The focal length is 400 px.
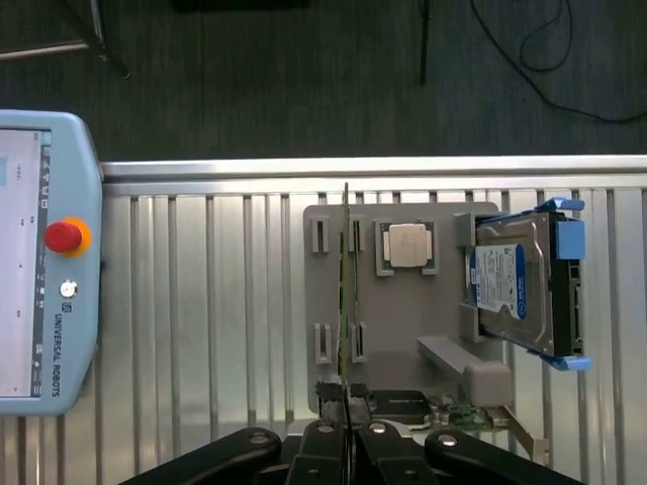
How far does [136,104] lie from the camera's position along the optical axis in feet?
4.086

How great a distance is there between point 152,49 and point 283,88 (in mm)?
438

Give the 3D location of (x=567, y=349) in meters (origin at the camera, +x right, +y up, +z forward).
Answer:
(0.167, -0.070, 0.269)

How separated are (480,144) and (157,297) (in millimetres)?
1179

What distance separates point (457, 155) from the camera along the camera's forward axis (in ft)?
4.223

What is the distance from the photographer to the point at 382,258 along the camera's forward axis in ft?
1.326

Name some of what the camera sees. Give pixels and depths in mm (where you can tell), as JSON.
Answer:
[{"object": "counter", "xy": [202, 304], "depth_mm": 419}, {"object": "ram", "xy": [346, 274]}, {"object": "grey holder", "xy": [405, 314], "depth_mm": 412}]

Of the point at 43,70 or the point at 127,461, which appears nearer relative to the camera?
the point at 127,461

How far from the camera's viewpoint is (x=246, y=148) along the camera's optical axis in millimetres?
1253

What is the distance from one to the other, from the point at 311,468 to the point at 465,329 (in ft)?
1.139

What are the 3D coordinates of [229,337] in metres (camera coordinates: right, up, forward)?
(-0.098, -0.096, 0.419)

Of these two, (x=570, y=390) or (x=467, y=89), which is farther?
(x=467, y=89)

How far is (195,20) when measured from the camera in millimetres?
1271

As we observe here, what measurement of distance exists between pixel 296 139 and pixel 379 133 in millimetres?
266

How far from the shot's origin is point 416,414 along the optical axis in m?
0.340

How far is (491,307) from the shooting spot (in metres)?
0.351

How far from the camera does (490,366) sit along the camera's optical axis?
11.02 inches
